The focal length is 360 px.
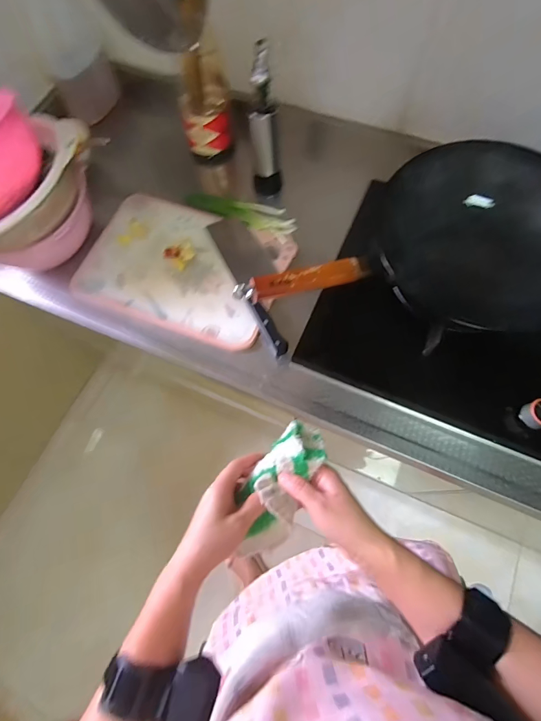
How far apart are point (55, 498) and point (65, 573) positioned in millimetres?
239

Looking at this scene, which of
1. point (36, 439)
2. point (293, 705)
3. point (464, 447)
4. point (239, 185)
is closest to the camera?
point (293, 705)

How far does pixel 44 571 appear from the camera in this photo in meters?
1.182

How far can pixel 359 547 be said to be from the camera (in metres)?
0.330

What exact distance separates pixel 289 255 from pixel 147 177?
612 millimetres

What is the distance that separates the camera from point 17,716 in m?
1.070

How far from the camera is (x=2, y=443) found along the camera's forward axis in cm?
149.7

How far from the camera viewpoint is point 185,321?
25.09 inches

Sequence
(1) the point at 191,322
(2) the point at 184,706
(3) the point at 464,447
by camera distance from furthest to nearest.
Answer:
(1) the point at 191,322
(3) the point at 464,447
(2) the point at 184,706

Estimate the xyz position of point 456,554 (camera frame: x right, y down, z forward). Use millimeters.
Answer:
(590, 614, 1151)

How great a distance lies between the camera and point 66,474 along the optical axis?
1294 millimetres

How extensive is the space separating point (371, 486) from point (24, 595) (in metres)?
1.172

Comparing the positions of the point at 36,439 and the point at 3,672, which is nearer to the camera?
the point at 3,672

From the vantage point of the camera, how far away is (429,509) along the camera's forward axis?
119.0 cm

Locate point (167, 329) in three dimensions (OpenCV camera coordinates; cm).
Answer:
(-18.0, -5.4, 63.2)

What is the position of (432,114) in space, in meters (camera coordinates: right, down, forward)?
(0.288, -0.437, 0.645)

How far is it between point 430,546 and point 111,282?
717mm

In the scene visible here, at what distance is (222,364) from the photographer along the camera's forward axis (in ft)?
2.029

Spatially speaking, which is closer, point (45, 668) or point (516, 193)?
point (516, 193)

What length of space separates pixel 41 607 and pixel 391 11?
1.735 metres

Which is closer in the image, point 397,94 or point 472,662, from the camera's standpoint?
point 472,662

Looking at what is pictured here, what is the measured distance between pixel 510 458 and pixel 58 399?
190.0 cm

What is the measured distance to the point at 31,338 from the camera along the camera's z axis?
1.541 meters
